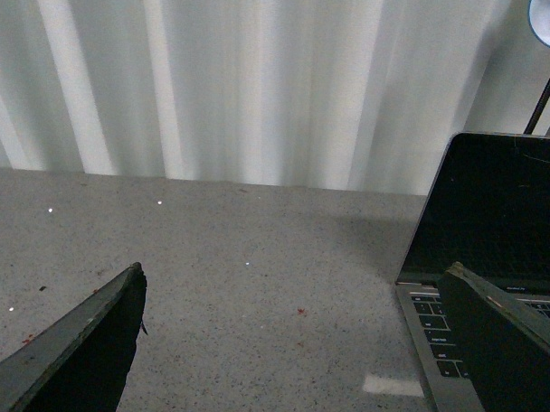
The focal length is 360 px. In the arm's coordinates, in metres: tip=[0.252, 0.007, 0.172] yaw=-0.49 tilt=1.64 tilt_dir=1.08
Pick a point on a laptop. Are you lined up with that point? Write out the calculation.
Laptop: pixel (478, 240)
Spot straight below the gripper: below the image
Offset right in the image ≈ 0.238 m
Offset up in the image ≈ 0.251 m
Image right, in the arm's axes = (cos(yaw), sin(yaw)) = (cos(-0.49), sin(-0.49)) = (0.882, -0.471)
Image up, in the arm's axes = (-sin(yaw), cos(yaw)) = (0.471, 0.882)
Move = offset right · image right + offset up · image up = 0.238 · (0.882, -0.471) + 0.251 · (0.471, 0.882) = (0.328, 0.109) m
Goal = tip + move = (0.252, 0.007) + (0.328, 0.109) = (0.580, 0.116) m
Length of the move = √(0.328² + 0.109²) = 0.346 m
Lined up (within 0.02 m)? 0.346 ≥ 0.02, so no
